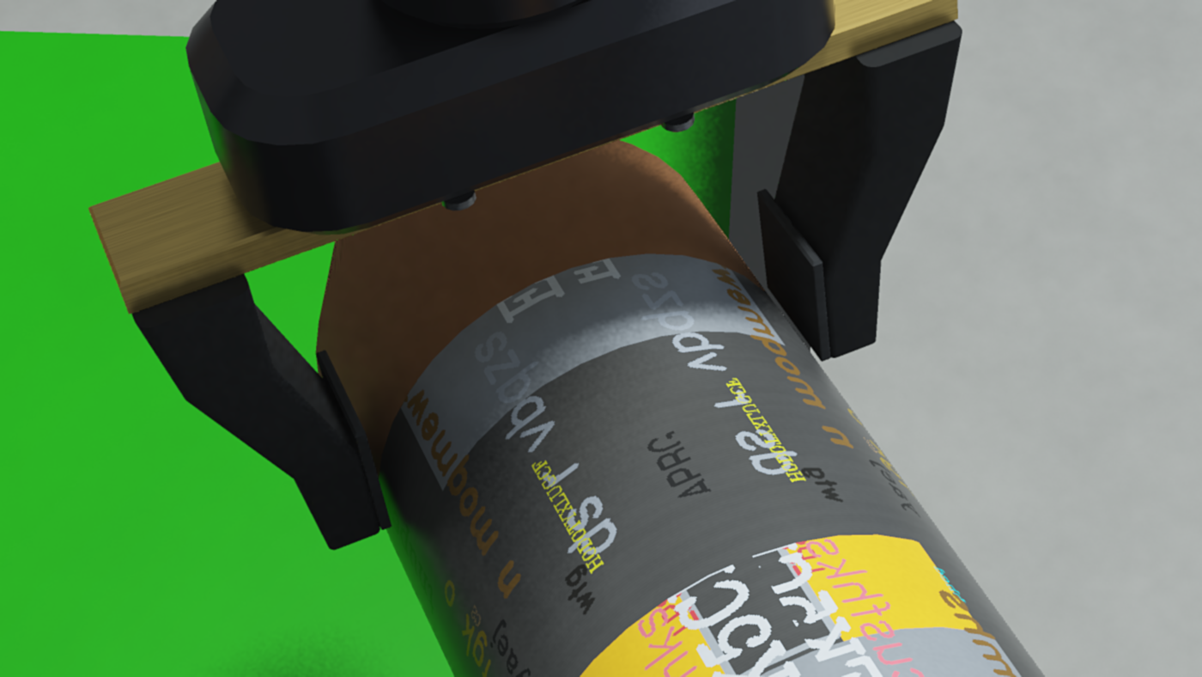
What's the as-the-crow-flies distance from pixel x=847, y=179 to pixel x=56, y=198?
(A) 105.7 centimetres (B) 25.1 centimetres (C) 51.5 centimetres
(C) 51.5 centimetres
What's the range from the camera to pixel x=1041, y=62?
(A) 112.8 centimetres (B) 204.1 centimetres (C) 369.3 centimetres (D) 62.4 centimetres
(B) 204.1 centimetres
Which is the more distant of pixel x=56, y=198 and pixel x=847, y=179?
(A) pixel x=847, y=179 (B) pixel x=56, y=198
(B) pixel x=56, y=198
